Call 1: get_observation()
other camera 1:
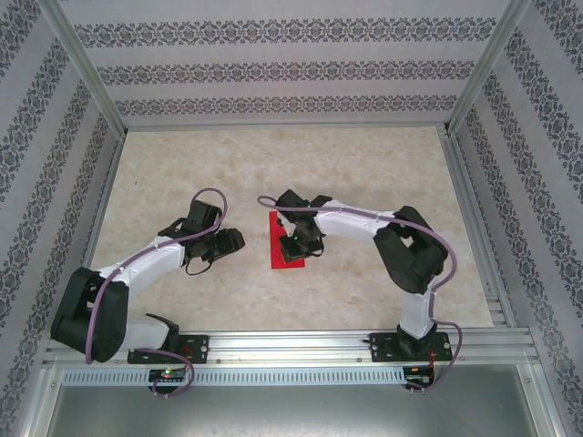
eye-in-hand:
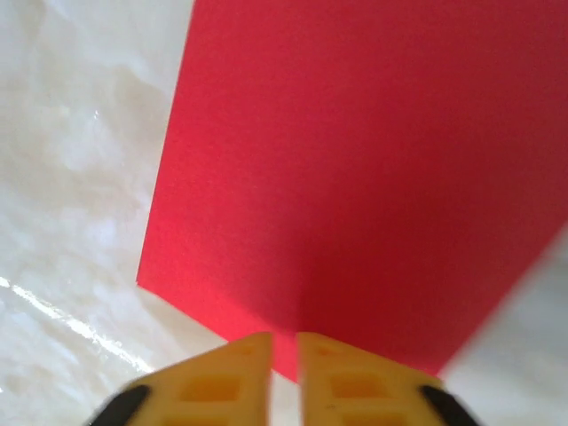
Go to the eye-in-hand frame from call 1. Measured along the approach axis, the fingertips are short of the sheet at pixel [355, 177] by 0.01 meters.
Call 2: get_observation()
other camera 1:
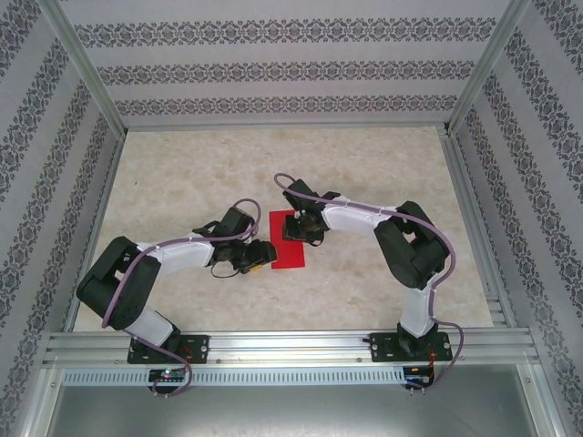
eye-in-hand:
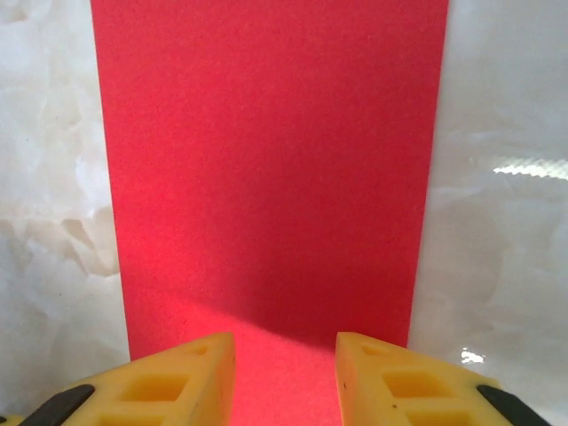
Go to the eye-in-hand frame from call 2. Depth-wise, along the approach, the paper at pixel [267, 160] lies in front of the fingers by 0.02 meters.
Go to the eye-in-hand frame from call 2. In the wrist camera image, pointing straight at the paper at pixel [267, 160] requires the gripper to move up.
